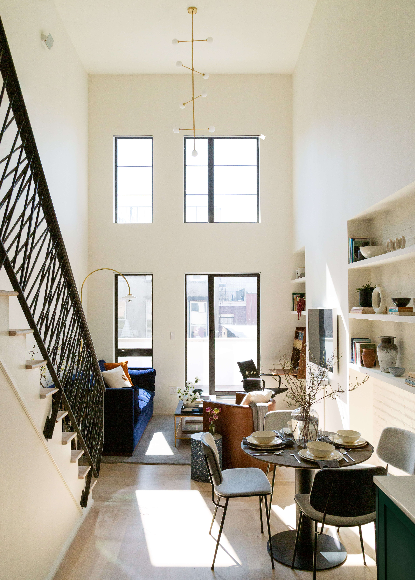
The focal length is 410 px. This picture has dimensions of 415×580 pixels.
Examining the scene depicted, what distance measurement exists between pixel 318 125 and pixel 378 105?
2.04 metres

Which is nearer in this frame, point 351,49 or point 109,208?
point 351,49

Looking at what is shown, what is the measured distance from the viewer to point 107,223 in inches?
277

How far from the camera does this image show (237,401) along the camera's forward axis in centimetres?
537

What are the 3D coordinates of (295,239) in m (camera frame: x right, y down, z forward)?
(1.46, -0.83, 6.76)

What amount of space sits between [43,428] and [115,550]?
3.72ft

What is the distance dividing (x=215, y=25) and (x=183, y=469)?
5941 mm

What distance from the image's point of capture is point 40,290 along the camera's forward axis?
459 cm

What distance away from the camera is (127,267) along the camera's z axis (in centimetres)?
703

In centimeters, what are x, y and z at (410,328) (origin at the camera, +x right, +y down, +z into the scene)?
(169, 32, 340)

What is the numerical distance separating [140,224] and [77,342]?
3931mm

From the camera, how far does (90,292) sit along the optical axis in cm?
703

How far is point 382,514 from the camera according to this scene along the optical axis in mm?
1865

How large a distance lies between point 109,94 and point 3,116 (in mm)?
3380

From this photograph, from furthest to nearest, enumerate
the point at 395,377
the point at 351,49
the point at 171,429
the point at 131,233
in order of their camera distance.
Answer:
the point at 131,233
the point at 171,429
the point at 351,49
the point at 395,377

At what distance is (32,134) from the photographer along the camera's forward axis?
8.43 feet

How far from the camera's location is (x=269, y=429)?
3697mm

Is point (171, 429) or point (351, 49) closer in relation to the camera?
point (351, 49)

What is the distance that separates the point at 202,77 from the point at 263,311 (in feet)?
13.6

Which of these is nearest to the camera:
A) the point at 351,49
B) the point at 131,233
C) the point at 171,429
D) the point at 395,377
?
the point at 395,377

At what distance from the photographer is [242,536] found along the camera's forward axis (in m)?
3.20

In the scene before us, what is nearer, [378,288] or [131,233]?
[378,288]

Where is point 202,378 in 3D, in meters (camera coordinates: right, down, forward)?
(-0.09, 1.54, 7.11)
